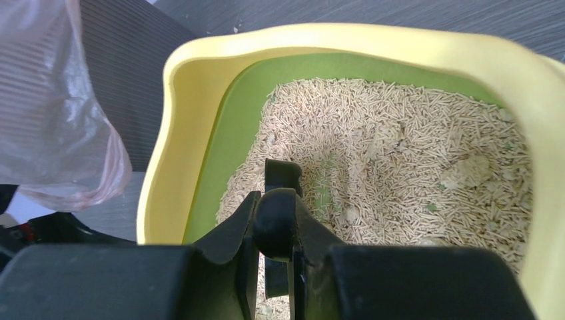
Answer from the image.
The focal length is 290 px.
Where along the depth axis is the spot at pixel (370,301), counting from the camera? 3.1 cm
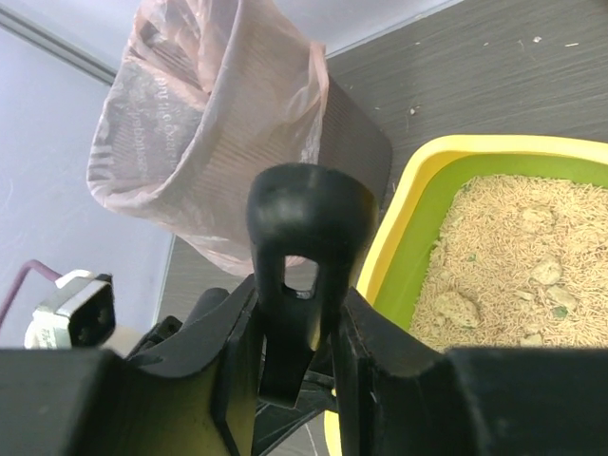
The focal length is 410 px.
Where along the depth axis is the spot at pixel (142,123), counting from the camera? 51.4 cm
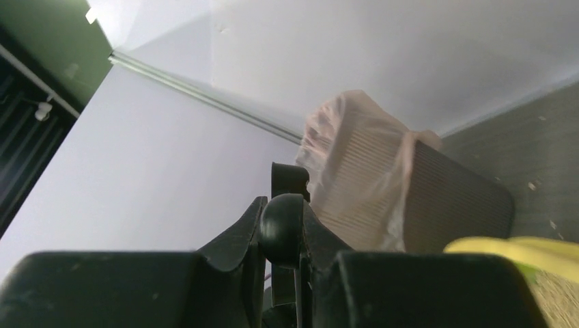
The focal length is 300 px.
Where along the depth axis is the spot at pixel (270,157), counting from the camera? 101.6 cm
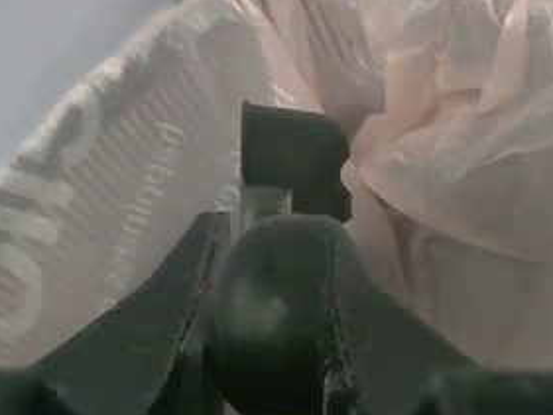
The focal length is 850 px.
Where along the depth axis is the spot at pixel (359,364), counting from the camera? 8.4 cm
